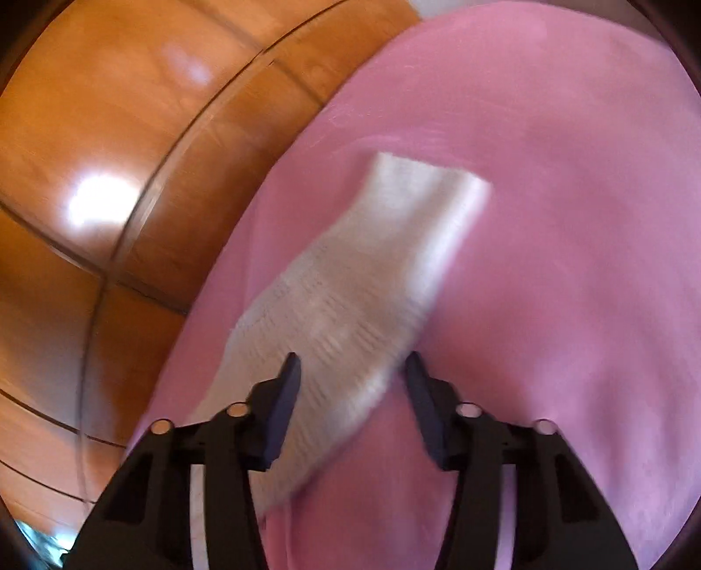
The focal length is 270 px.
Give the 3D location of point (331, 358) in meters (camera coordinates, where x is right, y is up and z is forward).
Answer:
(-0.009, -0.033, 0.133)

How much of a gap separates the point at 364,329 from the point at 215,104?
330 mm

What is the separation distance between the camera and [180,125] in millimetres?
236

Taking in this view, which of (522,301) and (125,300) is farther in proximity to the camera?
(125,300)

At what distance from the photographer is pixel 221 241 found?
34.8cm

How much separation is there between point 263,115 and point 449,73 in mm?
244

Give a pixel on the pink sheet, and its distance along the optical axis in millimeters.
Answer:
[569, 219], 81 millimeters

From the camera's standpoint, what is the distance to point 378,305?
0.130 m

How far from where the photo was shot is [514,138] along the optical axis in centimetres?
10.9

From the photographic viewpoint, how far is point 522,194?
0.098 metres

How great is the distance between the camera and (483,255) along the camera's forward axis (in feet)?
0.338

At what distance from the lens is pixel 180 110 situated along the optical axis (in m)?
0.225

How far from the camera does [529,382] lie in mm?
76

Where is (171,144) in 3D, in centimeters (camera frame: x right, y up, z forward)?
(-21.9, 18.2, 24.1)

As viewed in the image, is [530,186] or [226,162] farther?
[226,162]

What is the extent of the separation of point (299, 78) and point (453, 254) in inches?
13.78

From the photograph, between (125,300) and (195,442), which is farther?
(125,300)

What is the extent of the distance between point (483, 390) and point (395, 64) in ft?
1.059
